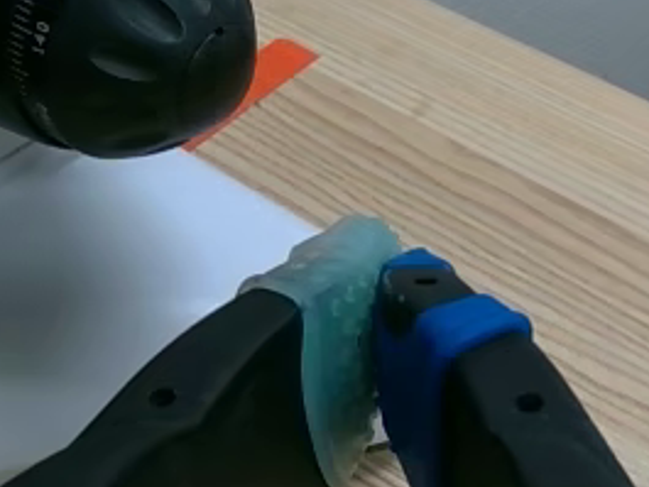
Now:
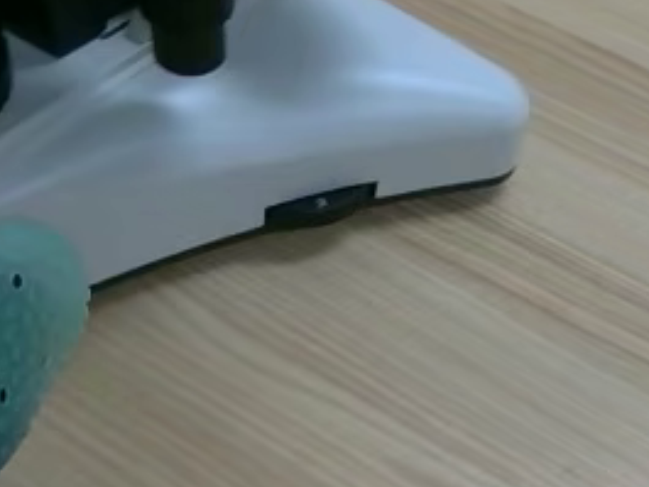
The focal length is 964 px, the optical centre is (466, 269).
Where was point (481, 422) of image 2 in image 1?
out of view
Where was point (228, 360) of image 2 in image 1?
out of view
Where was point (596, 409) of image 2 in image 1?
out of view
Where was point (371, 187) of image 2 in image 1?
hidden
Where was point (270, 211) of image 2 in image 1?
out of view
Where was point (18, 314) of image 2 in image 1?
on the gripper
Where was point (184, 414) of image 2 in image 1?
out of view
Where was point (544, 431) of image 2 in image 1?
out of view
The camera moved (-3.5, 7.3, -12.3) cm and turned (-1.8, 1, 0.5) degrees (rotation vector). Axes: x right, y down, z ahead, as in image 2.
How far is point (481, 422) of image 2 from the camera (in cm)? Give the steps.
Match in image 1: out of view, so can't triangulate
Estimated depth ≈ 31.9 cm
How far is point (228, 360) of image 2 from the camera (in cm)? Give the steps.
Match in image 1: out of view, so can't triangulate
Estimated depth ≈ 31.9 cm
